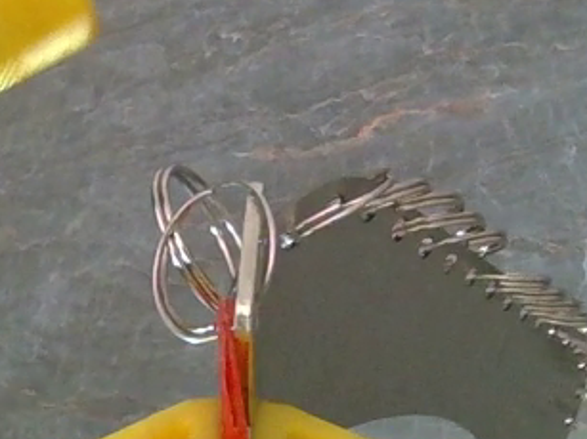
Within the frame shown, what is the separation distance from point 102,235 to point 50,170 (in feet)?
0.346

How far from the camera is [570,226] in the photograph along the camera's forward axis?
1.288ft

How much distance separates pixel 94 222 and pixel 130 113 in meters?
0.099

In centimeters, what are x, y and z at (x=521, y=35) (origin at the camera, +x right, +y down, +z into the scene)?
(13.9, -11.4, 46.0)

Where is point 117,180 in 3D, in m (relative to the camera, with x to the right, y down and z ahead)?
(-0.136, -0.031, 0.569)

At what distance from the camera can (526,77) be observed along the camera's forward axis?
1.459ft

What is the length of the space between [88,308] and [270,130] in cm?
17.8

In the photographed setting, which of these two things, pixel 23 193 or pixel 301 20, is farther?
pixel 23 193

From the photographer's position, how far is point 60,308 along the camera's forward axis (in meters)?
0.535

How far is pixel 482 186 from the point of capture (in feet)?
1.397

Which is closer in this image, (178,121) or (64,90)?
(178,121)

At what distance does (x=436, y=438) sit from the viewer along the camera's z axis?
0.373 meters

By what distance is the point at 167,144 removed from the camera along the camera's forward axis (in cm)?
56.3

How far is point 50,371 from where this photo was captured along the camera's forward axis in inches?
20.08

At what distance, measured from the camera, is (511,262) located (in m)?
0.398

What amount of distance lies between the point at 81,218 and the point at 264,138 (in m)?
0.162

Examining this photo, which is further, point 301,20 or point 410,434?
point 301,20
